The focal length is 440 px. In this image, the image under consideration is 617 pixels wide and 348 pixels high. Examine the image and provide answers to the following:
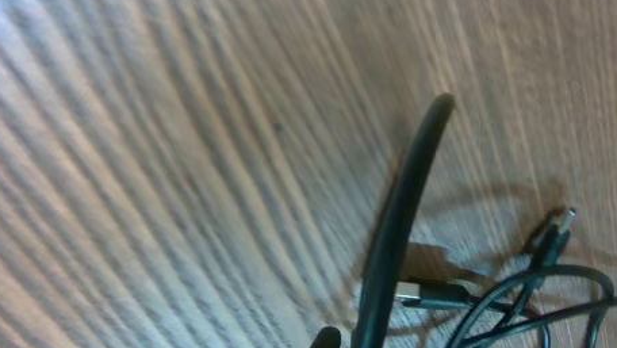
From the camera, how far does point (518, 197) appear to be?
13.0 centimetres

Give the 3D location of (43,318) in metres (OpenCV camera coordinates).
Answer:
(-0.075, 0.041, 0.130)

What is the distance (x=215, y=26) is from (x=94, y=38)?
0.083 ft

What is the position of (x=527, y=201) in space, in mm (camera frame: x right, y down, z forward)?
(69, 8, 131)

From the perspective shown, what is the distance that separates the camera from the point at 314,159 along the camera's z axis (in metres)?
0.117

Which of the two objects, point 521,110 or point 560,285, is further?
point 560,285

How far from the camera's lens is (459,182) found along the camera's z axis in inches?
4.93

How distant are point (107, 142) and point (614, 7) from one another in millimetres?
131

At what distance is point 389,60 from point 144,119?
6.0cm

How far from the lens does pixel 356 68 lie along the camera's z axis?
0.351ft

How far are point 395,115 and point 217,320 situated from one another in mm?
83

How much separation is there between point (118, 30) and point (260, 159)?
0.138ft

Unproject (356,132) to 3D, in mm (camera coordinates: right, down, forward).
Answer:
(13, -11, 114)

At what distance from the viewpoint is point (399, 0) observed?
0.330 ft

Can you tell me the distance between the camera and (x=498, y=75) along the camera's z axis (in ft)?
0.366

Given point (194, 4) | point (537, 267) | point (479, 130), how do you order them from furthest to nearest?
point (537, 267)
point (479, 130)
point (194, 4)

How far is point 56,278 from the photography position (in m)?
0.124

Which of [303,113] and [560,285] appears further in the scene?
[560,285]

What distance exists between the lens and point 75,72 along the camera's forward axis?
0.101m

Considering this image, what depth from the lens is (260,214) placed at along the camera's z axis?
0.122m

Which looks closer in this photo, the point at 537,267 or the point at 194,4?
the point at 194,4

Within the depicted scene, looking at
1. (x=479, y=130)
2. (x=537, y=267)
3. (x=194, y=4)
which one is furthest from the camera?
(x=537, y=267)
